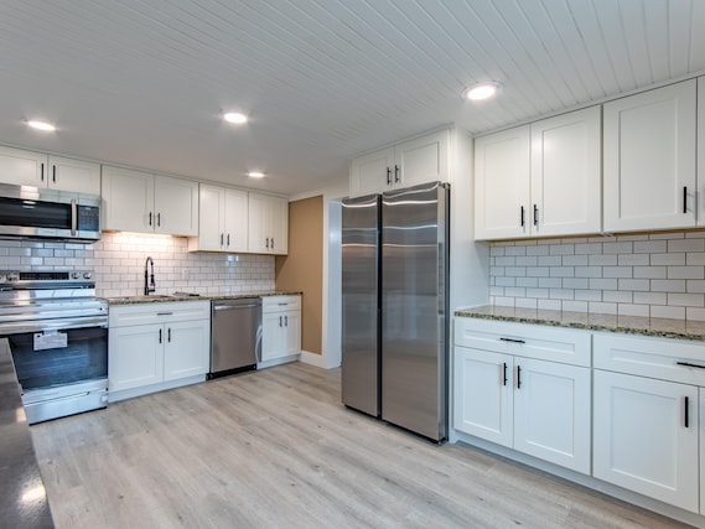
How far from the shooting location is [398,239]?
291cm

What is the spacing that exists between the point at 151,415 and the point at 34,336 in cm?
112

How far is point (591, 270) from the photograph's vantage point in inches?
107

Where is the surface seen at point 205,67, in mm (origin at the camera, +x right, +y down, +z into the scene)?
(-770, -1027, 1929)

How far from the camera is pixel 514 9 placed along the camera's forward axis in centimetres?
157

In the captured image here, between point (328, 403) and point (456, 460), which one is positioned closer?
point (456, 460)

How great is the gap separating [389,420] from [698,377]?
74.1 inches

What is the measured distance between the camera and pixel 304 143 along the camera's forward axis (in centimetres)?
307

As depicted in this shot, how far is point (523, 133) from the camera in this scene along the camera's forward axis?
2.71 metres

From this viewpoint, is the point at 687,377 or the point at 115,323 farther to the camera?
the point at 115,323

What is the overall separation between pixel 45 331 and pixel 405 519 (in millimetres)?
3041

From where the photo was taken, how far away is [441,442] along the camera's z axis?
8.95 feet

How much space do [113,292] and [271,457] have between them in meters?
2.57

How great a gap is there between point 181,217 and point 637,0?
3.96 meters

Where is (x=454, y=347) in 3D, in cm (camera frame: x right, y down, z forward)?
(73, 60, 274)

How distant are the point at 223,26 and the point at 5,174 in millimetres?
2653

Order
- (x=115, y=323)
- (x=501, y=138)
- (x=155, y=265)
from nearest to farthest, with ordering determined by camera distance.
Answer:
(x=501, y=138) → (x=115, y=323) → (x=155, y=265)

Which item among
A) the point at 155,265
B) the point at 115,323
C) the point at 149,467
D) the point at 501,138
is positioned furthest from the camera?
the point at 155,265

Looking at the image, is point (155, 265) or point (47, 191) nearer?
point (47, 191)

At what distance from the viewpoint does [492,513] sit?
6.41 feet

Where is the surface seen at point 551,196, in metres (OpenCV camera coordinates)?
(1.34, -0.46, 2.59)

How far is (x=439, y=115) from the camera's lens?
8.53 feet

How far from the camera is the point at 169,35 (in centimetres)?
167
